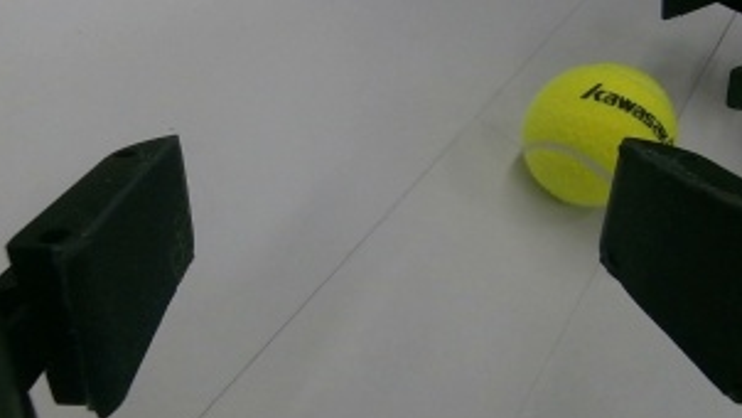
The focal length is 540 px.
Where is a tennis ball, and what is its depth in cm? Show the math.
Location: (603, 104)
Edges: (537, 177), (649, 78)
Apparent span = sqrt((649 - 537)^2 + (177 - 78)^2) = 149 px
Real span ≈ 6.3 cm
Distance from the camera = focal length * real span / apparent span = 540 * 6.3 / 149 = 22.8 cm
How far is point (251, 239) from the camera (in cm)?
22.7
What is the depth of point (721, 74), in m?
0.357
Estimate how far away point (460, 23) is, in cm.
33.9
